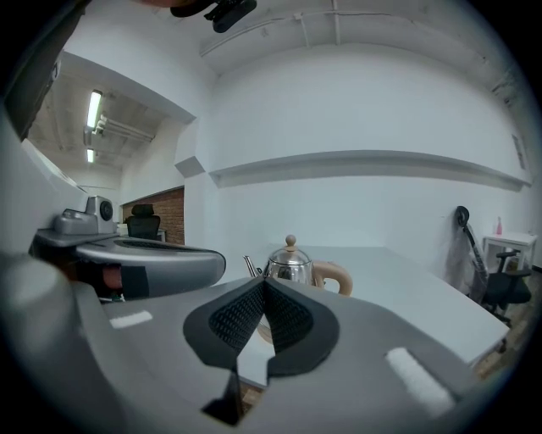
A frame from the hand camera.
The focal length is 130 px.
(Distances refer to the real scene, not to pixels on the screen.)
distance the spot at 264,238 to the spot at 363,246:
84.3 cm
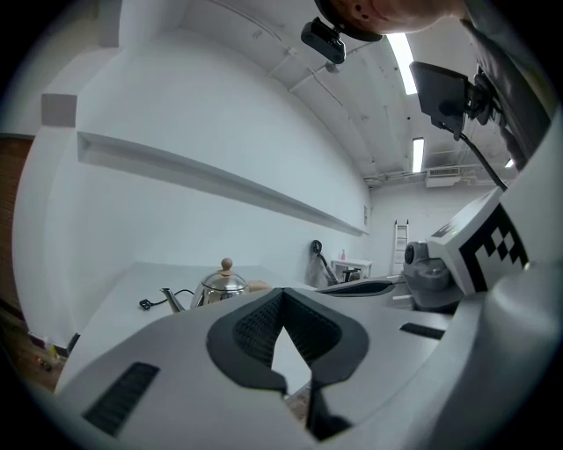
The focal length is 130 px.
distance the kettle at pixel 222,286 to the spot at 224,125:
112.4 cm
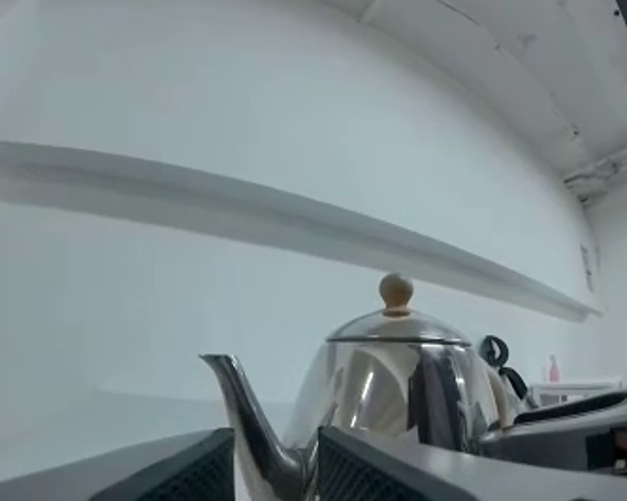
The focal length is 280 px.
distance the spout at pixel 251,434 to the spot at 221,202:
96.5 cm
